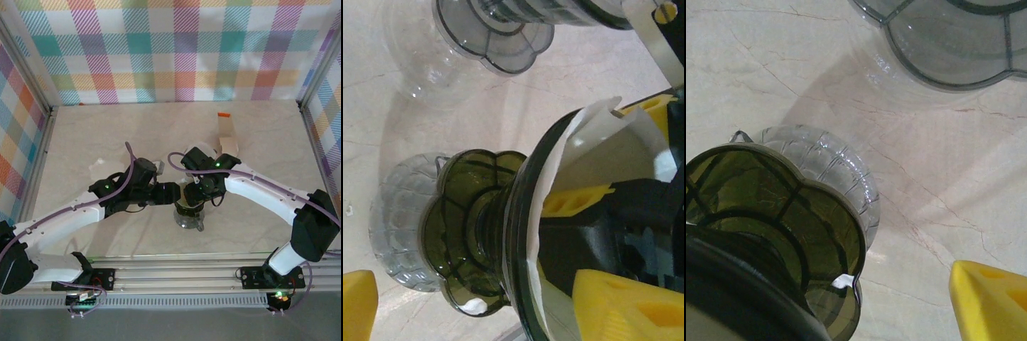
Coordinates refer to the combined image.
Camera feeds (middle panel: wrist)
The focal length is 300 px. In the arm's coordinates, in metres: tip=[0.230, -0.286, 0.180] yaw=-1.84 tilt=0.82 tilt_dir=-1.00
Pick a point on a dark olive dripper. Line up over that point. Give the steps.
Dark olive dripper: at (470, 241)
Where the gripper would land: (347, 242)
Error right in the image ~ 0.040 m
Error up in the image ~ 0.006 m
Image right, in the arm's axes = (cos(yaw), sin(yaw)) = (cos(-1.84), sin(-1.84)) = (-0.266, -0.964)
Image up, in the arm's axes = (-sin(yaw), cos(yaw)) = (0.964, -0.266)
Move = error right * image right + error up * image up = 0.040 * (-0.266, -0.964) + 0.006 * (0.964, -0.266) = (-0.005, -0.040) m
New position = tip + move = (0.230, -0.286) + (-0.005, -0.040) = (0.225, -0.326) m
Length of the move = sqrt((-0.005)**2 + (-0.040)**2) = 0.040 m
Lined up before the move (within 0.02 m)? 0.040 >= 0.02, so no
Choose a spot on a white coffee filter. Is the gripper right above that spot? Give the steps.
White coffee filter: at (608, 151)
Where the gripper would land: (347, 242)
Error right in the image ~ 0.072 m
Error up in the image ~ 0.049 m
Image right, in the arm's axes = (cos(yaw), sin(yaw)) = (cos(-1.84), sin(-1.84)) = (-0.266, -0.964)
Image up, in the arm's axes = (-sin(yaw), cos(yaw)) = (0.964, -0.266)
Move = error right * image right + error up * image up = 0.072 * (-0.266, -0.964) + 0.049 * (0.964, -0.266) = (0.028, -0.082) m
New position = tip + move = (0.230, -0.286) + (0.028, -0.082) = (0.258, -0.368) m
Length of the move = sqrt(0.028**2 + (-0.082)**2) = 0.087 m
Lined up (within 0.02 m)? 0.087 >= 0.02, so no
